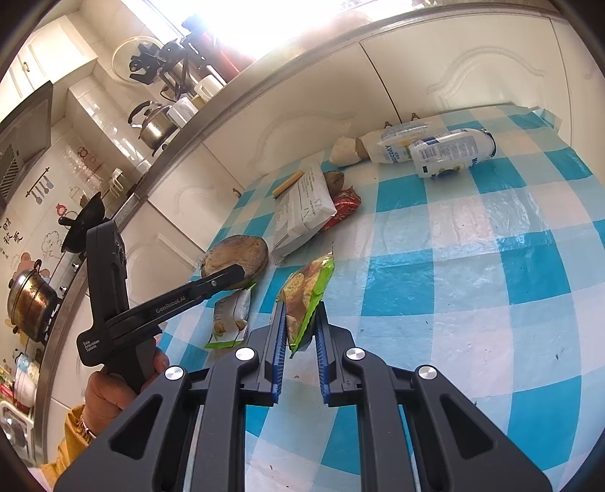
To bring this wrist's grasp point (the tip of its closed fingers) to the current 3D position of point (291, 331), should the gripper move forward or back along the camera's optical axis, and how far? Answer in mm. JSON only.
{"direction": "back", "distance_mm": 26}

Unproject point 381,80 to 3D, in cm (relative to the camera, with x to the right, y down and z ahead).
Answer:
(12.6, -27.9, 29.1)

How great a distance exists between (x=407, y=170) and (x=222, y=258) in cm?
23.8

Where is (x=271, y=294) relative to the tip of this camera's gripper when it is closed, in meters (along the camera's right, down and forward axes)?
(-0.035, 0.009, 0.111)

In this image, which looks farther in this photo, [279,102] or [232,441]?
[279,102]

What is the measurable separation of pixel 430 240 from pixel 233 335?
0.204m

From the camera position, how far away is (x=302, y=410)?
0.138 meters

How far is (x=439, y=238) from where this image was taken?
6.67 inches

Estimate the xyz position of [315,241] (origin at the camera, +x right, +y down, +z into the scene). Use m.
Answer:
(0.013, -0.011, 0.256)

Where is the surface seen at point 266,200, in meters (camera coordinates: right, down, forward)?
(-0.069, -0.090, 0.412)

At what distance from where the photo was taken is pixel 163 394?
0.051 m

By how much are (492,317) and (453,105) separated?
36.0 cm

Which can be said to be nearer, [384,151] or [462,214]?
[462,214]

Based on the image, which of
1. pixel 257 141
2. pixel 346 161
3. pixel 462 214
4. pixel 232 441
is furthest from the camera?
pixel 257 141

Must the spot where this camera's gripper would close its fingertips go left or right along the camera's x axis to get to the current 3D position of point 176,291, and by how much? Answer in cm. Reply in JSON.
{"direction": "left", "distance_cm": 10.0}

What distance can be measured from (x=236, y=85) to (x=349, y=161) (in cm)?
25.0

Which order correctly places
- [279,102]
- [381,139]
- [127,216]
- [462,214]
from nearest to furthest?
[462,214] → [381,139] → [279,102] → [127,216]

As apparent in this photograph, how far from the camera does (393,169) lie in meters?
0.265

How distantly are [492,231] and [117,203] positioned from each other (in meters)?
1.386

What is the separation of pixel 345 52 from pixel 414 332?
15.27 inches

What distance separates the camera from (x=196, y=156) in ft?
1.672

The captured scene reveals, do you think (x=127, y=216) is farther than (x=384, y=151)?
Yes

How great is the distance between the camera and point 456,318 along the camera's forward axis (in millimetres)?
123

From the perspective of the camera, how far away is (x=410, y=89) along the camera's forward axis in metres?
0.285

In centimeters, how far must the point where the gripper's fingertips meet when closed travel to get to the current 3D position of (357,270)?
8.5

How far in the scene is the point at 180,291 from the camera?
0.528ft

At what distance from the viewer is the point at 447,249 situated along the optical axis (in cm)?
15.8
